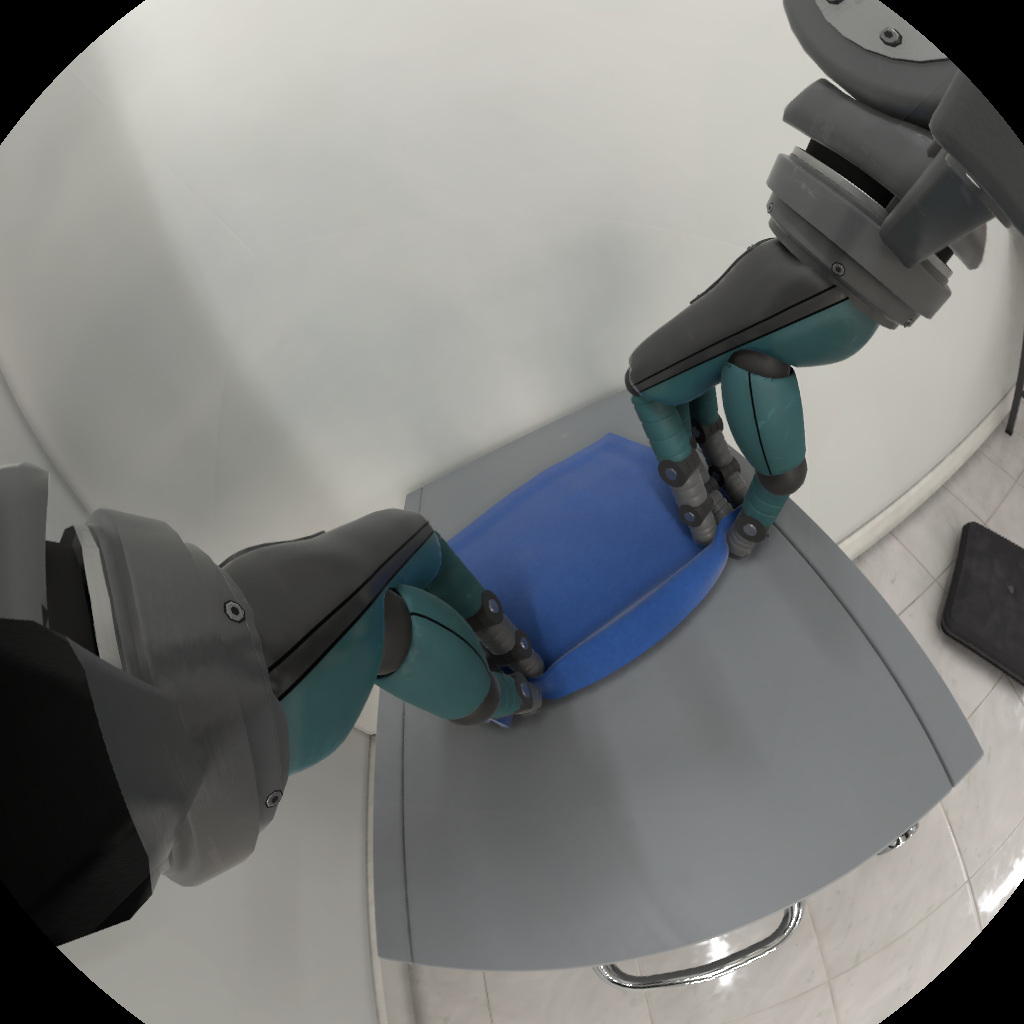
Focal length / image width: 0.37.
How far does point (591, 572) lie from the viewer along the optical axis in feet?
0.687

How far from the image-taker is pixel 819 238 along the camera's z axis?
0.181 feet

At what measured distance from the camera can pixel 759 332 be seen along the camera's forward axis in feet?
0.285

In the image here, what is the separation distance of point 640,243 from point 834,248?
0.987 ft

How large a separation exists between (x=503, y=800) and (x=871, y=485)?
0.849 m

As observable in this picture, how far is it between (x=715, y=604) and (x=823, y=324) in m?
0.134

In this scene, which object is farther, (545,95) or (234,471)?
(234,471)

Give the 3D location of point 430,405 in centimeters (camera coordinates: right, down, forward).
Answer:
(-8.0, -10.5, 35.8)

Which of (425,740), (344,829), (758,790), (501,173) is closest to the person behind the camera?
(758,790)

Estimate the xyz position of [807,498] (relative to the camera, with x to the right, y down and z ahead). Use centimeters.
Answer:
(50.2, -2.3, 50.9)

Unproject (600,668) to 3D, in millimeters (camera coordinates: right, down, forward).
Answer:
(40, 71, 160)

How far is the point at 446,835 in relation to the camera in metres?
0.129

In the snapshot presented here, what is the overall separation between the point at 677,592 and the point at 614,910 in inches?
5.63

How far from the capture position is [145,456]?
0.321 m

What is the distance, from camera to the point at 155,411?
0.968ft

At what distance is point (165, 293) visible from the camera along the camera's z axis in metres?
0.227

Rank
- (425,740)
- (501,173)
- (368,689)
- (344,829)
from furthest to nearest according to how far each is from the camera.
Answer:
(344,829) → (501,173) → (425,740) → (368,689)

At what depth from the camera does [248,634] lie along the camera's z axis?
45 millimetres

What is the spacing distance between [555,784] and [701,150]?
513 millimetres

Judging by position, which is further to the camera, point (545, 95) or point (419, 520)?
point (545, 95)

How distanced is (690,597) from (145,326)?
1.791 ft

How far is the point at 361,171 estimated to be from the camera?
0.215 meters

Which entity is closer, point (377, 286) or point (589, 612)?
point (589, 612)
